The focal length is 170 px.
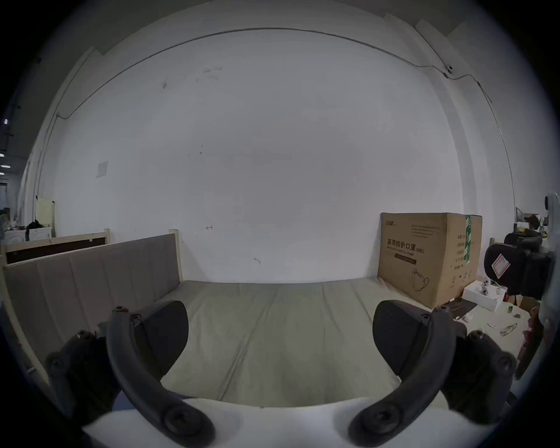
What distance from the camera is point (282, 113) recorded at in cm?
105.6

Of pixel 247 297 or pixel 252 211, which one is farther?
pixel 252 211

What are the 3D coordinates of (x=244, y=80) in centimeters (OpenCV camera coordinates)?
(-30.3, -121.4, 102.6)

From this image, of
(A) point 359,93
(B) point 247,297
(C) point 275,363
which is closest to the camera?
(C) point 275,363

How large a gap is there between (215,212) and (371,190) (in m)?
1.140

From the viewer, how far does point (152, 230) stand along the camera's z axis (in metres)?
1.068

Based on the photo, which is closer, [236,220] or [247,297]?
[247,297]

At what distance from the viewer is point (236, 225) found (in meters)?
1.090

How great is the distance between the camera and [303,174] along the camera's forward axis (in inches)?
42.81

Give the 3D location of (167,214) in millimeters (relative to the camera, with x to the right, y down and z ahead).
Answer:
(-847, -75, 1067)

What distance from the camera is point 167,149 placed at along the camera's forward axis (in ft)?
3.404

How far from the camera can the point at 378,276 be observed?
3.589 ft

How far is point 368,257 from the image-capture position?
1.134 metres

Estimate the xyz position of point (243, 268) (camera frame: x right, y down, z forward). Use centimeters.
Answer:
(-25.7, 30.0, 110.5)

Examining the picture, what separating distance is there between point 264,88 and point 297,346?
162.8 centimetres

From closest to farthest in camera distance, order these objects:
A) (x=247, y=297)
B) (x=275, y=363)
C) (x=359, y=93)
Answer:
(x=275, y=363)
(x=247, y=297)
(x=359, y=93)

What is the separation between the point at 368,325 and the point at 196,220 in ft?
3.894

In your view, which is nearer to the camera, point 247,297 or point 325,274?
point 247,297

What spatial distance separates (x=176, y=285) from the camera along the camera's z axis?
96.3 cm

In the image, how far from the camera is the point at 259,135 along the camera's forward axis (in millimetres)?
1062

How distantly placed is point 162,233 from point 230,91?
1268mm

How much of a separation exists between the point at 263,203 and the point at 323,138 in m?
0.649

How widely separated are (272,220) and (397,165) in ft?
3.660
